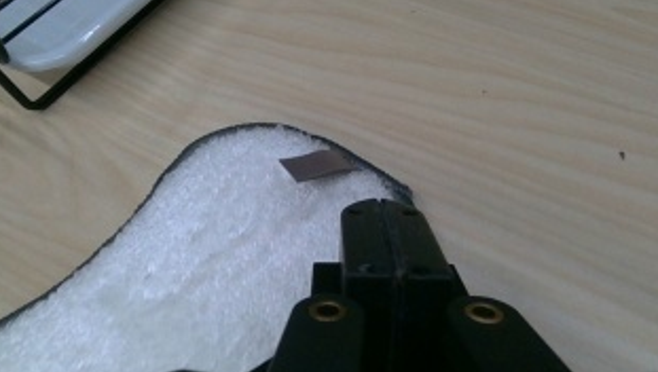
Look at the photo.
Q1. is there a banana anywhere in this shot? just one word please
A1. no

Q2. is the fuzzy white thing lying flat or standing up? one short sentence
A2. it's lying flat.

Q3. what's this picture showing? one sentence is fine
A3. a black gripper is over a light wooden surface, next to a fuzzy white item with a dark edge and a small brownish tag, with part of a white slotted object in the corner.

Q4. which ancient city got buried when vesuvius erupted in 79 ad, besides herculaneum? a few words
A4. pompeii

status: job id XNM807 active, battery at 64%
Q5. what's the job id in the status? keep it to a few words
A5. XNM807

Q6. From where this photo was taken, how far away is the surface at x=227, y=309? Reply in plain English.
A6. 14.2cm, roughly.

